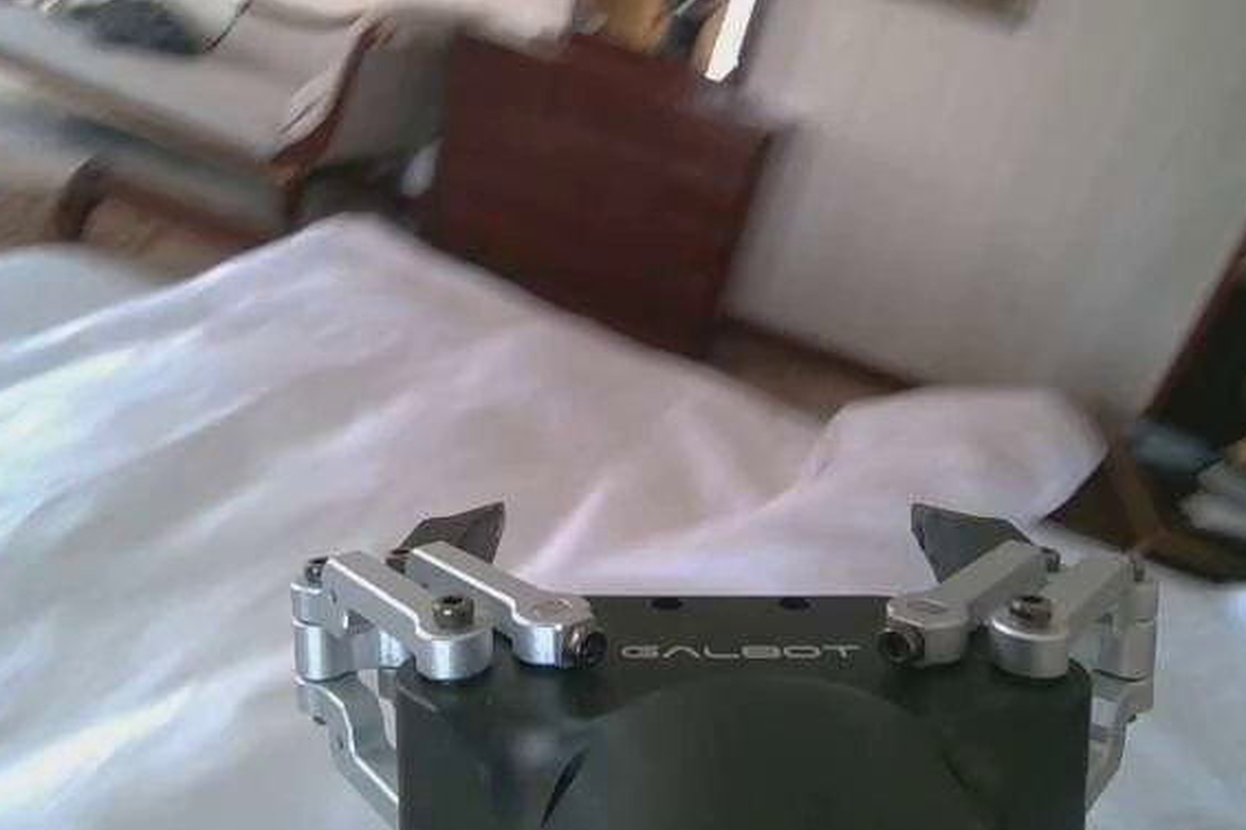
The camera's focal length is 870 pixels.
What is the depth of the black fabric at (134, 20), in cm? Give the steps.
True span ≈ 48.1 cm
Opposite edges: (72, 10), (198, 31)
Apparent span = √((198 − 72)² + (31 − 10)²) = 128 px
Distance from the camera = focal length × true span ÷ apparent span = 870 × 48.1 ÷ 128 = 326.9 cm
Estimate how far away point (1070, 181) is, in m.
2.828
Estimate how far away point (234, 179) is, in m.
3.219
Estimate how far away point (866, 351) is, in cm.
318.9
